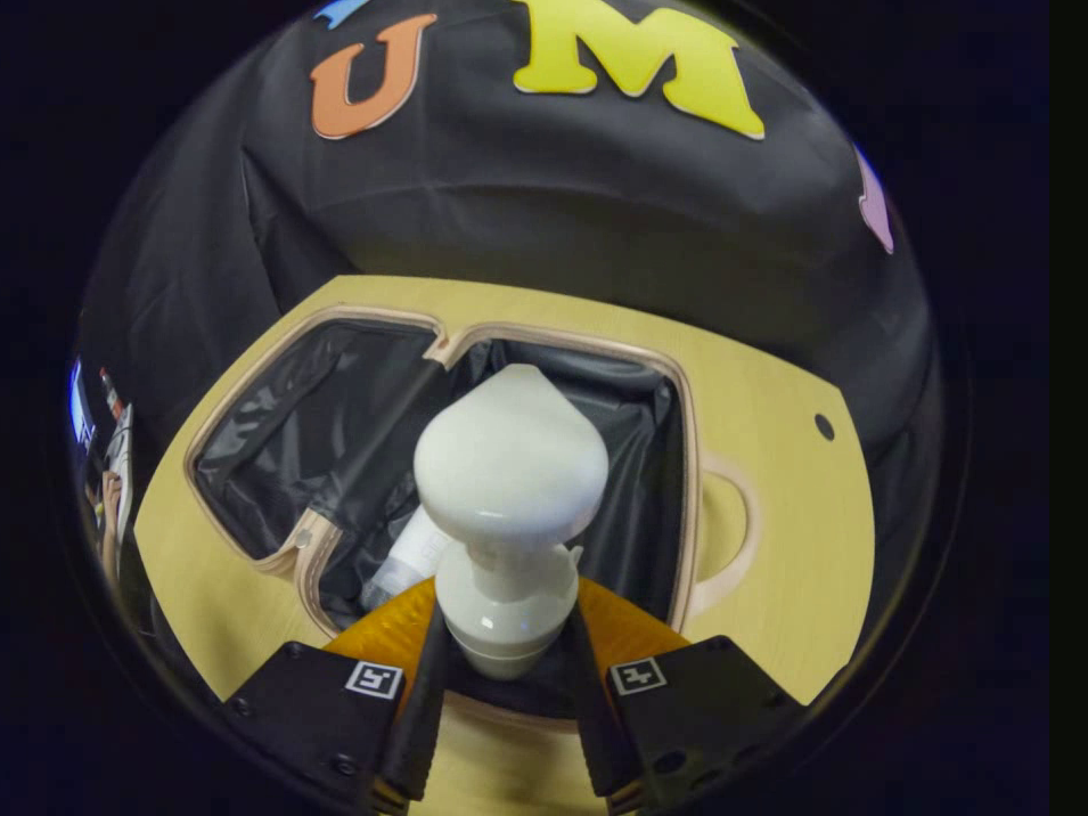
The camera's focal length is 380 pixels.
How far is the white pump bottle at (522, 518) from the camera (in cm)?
7.4
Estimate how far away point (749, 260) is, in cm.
43.3
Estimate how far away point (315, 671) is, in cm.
6.4
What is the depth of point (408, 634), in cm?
9.6
